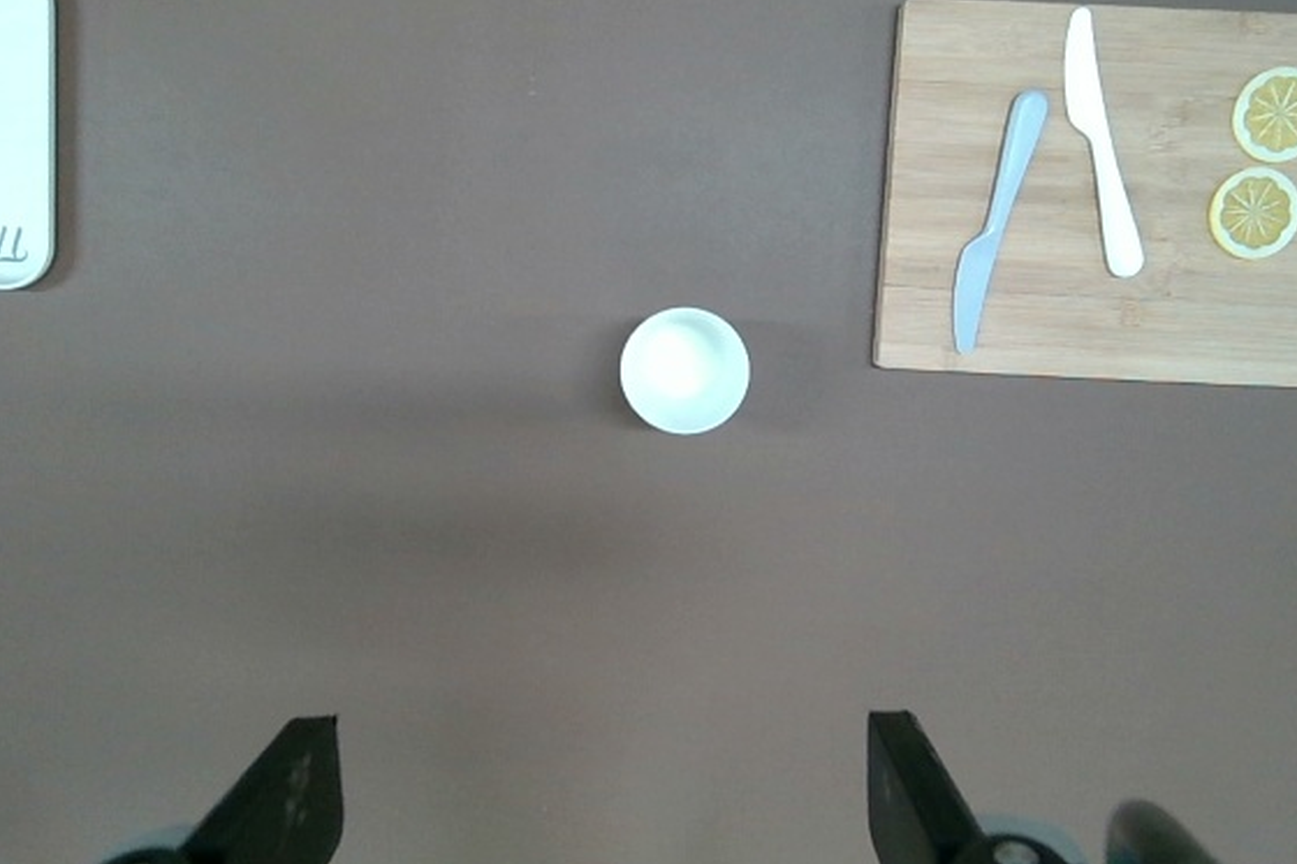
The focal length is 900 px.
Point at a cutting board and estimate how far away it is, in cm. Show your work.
Pixel: (1205, 316)
Endpoints: (1130, 377), (1148, 7)
Span in pixels = sqrt((1148 - 1130)^2 + (377 - 7)^2) = 370 px
Real span ≈ 23.9 cm
Distance from the camera = focal length * real span / span in pixels = 900 * 23.9 / 370 = 58.1 cm
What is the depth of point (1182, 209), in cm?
58.5
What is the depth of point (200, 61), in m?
0.59
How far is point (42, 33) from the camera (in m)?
0.59
